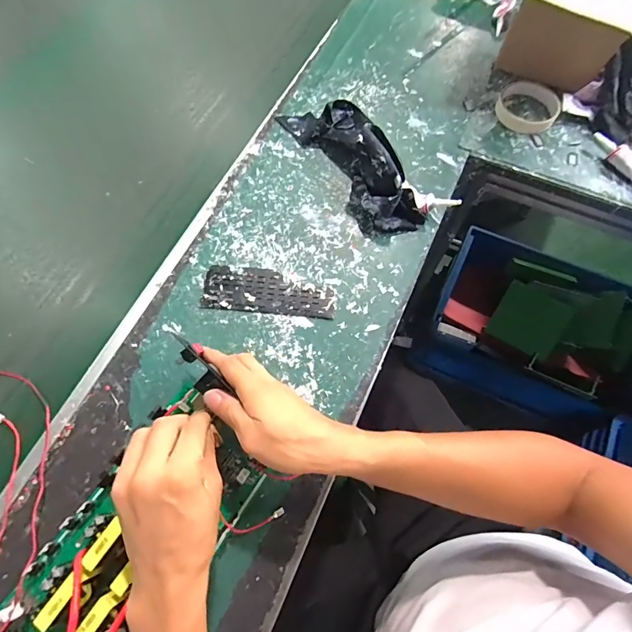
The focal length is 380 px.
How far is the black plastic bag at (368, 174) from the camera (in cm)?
49.4
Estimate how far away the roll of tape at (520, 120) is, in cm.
56.1
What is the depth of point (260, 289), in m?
0.454
